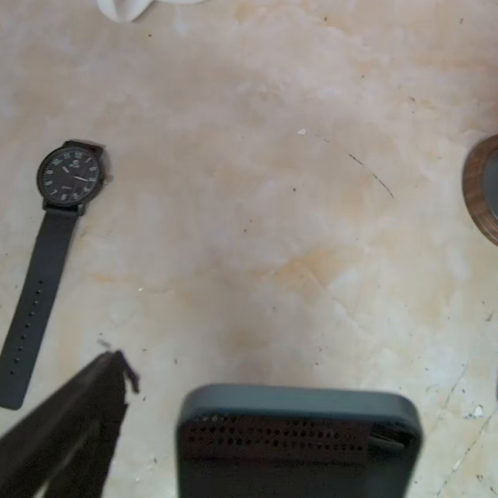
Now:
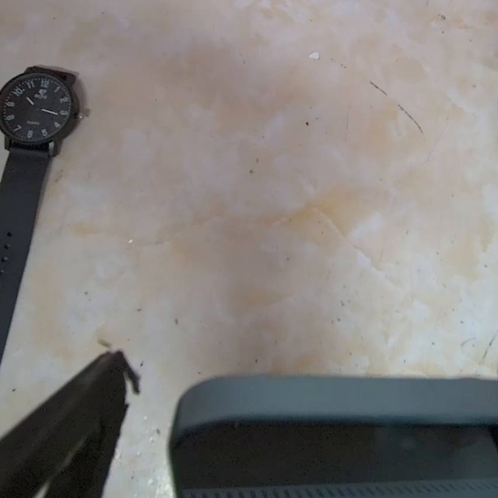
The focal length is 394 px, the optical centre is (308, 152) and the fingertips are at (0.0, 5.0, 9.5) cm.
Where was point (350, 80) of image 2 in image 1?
[332, 152]
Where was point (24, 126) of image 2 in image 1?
[59, 190]
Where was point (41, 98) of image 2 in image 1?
[75, 167]
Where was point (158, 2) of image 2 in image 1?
[173, 87]
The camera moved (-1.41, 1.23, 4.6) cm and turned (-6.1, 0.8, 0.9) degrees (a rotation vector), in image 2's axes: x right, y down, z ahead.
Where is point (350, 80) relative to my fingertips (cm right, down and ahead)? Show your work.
In image 1: (332, 152)
Lens distortion: small, but non-square pixels can throw off triangulation
Depth ≈ 26.2 cm
Right of the camera ≈ 2.8 cm
Down from the camera ≈ -4.5 cm
Offset = (right, down, depth) - fingertips = (2.8, -4.5, 26.2) - (0.0, 5.0, 9.5) = (2.8, -9.5, 16.7) cm
Would closing now pinch that exact spot? no
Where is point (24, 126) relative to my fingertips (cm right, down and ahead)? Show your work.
In image 1: (59, 190)
Lens distortion: small
With the camera's turn undone = (59, 190) rotated by (6.1, -0.8, -0.9) degrees = (53, 152)
Parallax in x = 53 - 24 = 29 px
Pixels from centre = 53 - 308 = -255 px
Depth = (focal length * move right - pixels from centre * move ahead) / parallax = (394 * (-1.41) - (-255) * 4.6) / 29 = (-555.54 - (-1173)) / 29 = 617.46 / 29 = 21.3 cm
Right of the camera ≈ -15.5 cm
Down from the camera ≈ -1.3 cm
Offset = (right, down, depth) - fingertips = (-15.5, -1.3, 21.3) - (0.0, 5.0, 9.5) = (-15.5, -6.3, 11.8) cm
Would closing now pinch that exact spot? no
